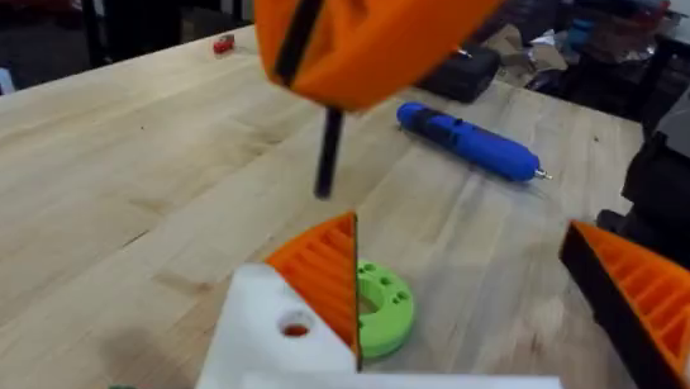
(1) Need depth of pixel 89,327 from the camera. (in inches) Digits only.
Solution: 12.9
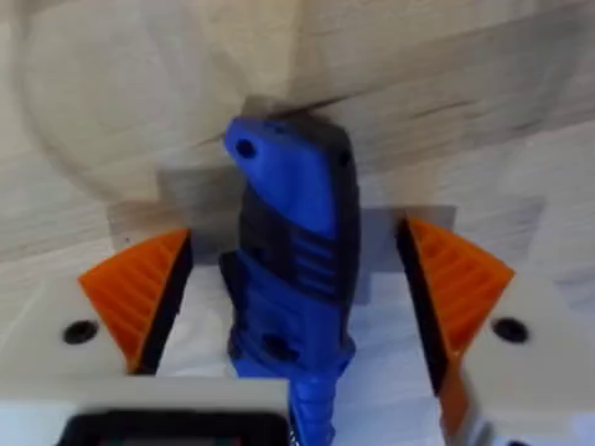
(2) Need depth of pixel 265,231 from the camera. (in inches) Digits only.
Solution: 6.9
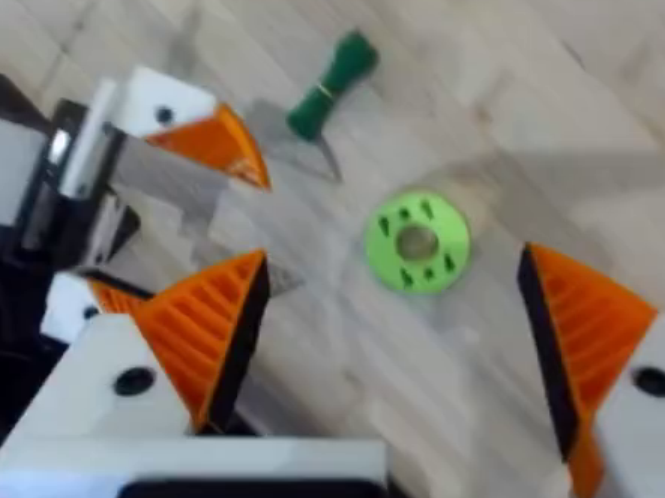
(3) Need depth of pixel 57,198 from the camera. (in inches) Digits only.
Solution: 13.1
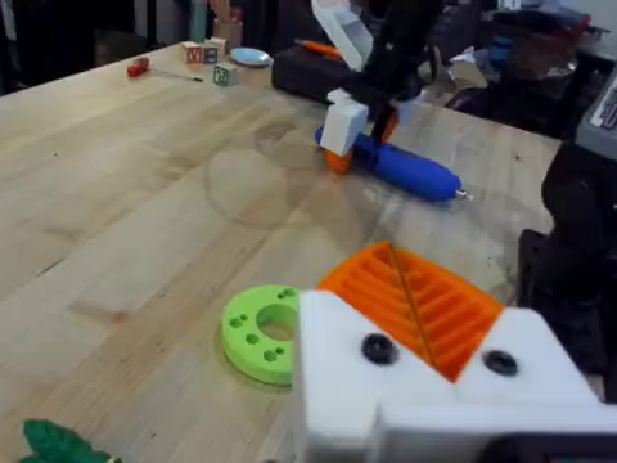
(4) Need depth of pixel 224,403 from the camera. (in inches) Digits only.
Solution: 12.6
